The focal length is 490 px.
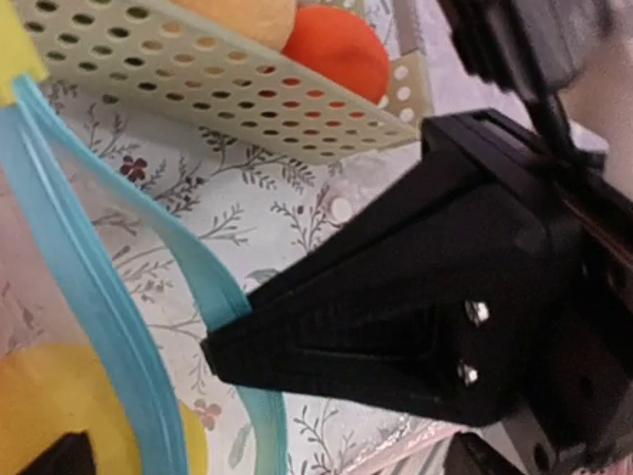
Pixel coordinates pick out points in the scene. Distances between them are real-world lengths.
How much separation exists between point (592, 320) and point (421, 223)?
0.05m

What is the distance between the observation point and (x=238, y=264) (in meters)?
0.25

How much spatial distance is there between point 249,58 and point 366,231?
0.343 ft

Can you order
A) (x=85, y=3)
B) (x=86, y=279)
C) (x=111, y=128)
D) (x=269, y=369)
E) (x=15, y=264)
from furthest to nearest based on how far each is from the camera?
(x=111, y=128), (x=15, y=264), (x=85, y=3), (x=269, y=369), (x=86, y=279)

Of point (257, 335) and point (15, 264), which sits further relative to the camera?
point (15, 264)

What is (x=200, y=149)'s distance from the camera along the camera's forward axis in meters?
0.25

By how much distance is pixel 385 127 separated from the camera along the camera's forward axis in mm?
245

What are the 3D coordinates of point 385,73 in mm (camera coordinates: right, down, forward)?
(39, -89, 258)

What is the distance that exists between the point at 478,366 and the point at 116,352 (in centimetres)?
8.4

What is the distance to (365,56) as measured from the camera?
0.812ft

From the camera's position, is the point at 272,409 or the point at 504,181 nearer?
the point at 504,181

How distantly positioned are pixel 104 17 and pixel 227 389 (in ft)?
0.58

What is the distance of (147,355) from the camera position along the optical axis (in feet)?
0.32

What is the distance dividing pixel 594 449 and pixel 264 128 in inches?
8.21

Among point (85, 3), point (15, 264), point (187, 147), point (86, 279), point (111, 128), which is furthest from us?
point (187, 147)

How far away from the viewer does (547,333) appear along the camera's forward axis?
0.11m

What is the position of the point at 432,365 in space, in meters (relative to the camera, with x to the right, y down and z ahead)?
(0.032, 0.034, 0.127)

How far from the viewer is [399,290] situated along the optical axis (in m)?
0.10

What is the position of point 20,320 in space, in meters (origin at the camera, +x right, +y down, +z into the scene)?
(-0.115, 0.034, 0.165)

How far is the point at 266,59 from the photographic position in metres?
0.18

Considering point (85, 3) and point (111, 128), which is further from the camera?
point (111, 128)

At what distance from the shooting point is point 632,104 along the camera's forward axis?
3.59 inches
